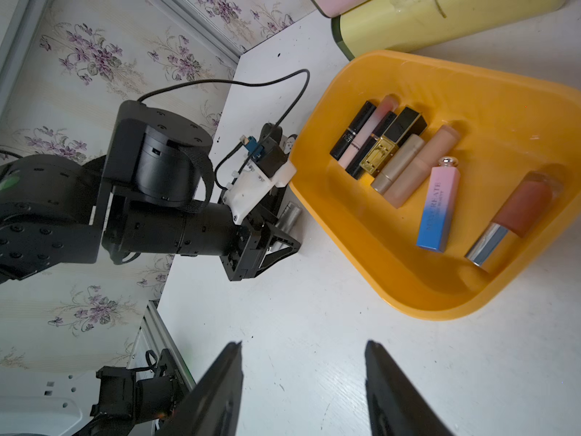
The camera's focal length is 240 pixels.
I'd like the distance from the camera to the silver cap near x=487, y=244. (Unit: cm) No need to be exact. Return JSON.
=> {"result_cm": 18}
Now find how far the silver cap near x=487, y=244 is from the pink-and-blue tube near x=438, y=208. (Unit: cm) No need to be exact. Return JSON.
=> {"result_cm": 5}
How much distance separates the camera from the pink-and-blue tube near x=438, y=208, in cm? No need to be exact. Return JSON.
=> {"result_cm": 21}
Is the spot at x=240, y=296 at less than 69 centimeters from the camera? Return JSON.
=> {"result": true}
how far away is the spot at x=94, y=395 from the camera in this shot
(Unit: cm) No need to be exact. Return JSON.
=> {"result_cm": 38}
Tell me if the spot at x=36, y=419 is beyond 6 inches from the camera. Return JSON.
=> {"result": true}
